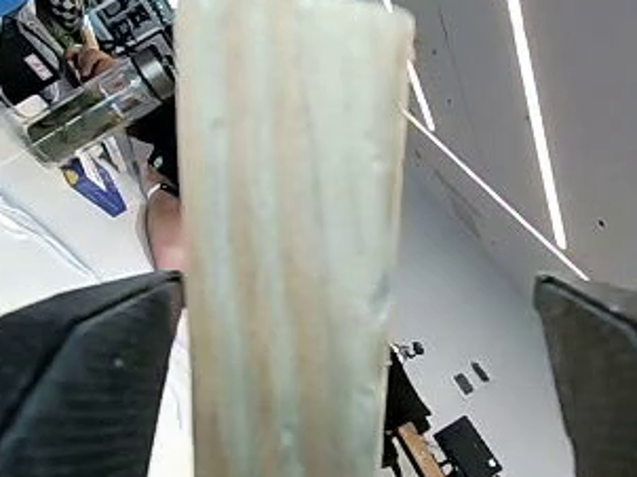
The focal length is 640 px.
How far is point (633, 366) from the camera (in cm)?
6.8
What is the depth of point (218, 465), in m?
0.09
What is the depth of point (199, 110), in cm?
8.1
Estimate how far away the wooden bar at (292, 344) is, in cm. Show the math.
Actual span ≈ 2.6 cm
Opposite edges: (190, 337), (383, 351)
Apparent span = √((383 − 190)² + (351 − 337)²) = 194 px
Depth = focal length × actual span ÷ apparent span = 640 × 2.6 ÷ 194 = 8.6 cm
